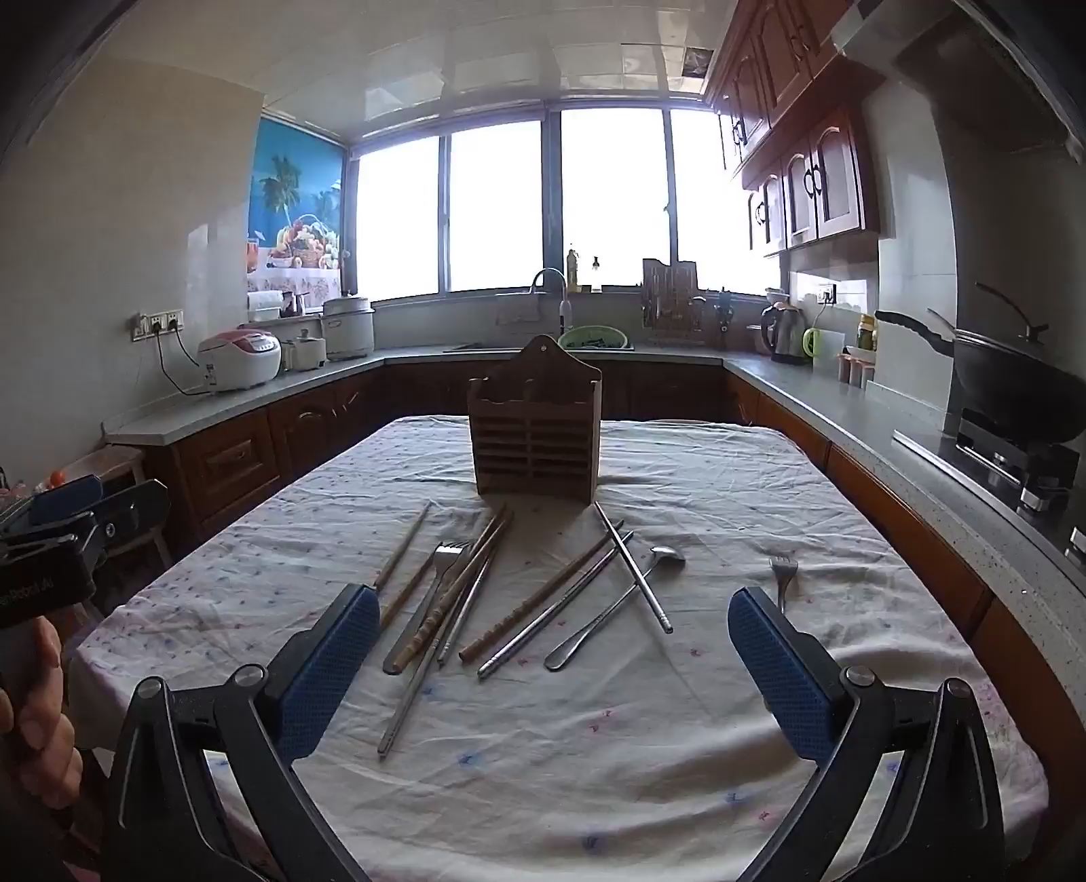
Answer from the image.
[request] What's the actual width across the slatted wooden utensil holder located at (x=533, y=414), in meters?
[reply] I'd put it at 0.151 m.
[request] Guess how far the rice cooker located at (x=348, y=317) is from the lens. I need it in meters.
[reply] The rice cooker located at (x=348, y=317) sits about 1.703 m away.
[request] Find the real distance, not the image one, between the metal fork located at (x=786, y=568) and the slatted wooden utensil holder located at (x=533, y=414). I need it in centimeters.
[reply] The distance is about 30.3 cm.
